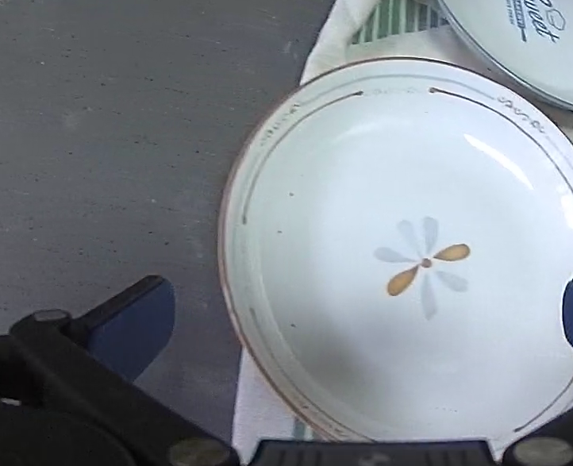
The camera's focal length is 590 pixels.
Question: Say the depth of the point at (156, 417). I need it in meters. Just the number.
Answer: 0.07

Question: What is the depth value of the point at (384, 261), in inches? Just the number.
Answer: 11

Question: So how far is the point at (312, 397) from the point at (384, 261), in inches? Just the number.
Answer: 3

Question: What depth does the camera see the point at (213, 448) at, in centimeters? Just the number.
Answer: 7

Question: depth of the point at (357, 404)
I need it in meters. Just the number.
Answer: 0.25

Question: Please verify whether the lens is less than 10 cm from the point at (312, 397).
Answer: no

